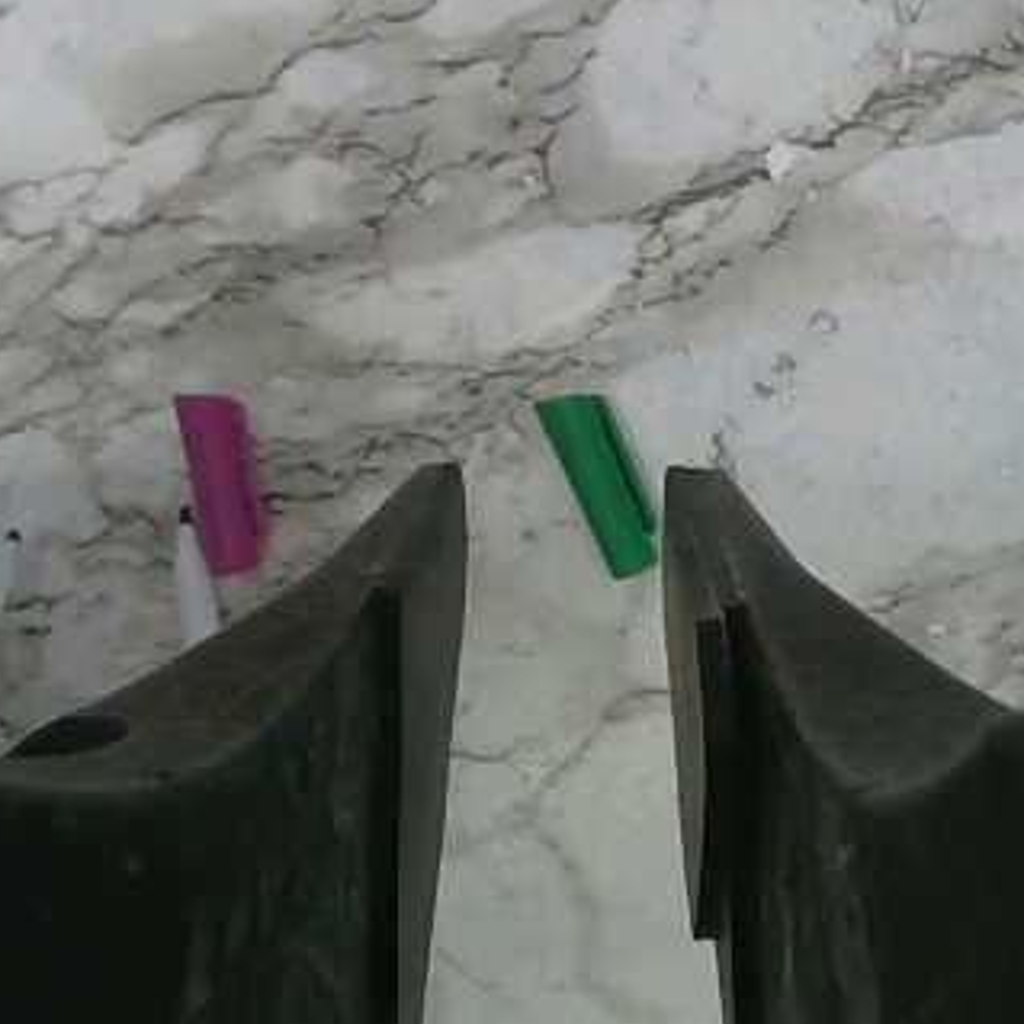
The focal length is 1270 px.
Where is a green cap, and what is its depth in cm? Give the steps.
Location: (585, 428)
Edges: (568, 395), (647, 567)
Size in pixels = sqrt((647 - 568)^2 + (567 - 395)^2) = 189 px
Actual size: about 4.0 cm
Distance from the camera = focal length * actual size / size in pixels = 1270 * 4.0 / 189 = 26.9 cm
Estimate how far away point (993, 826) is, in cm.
3.8
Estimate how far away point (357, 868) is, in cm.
8.5
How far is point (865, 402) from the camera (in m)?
0.27
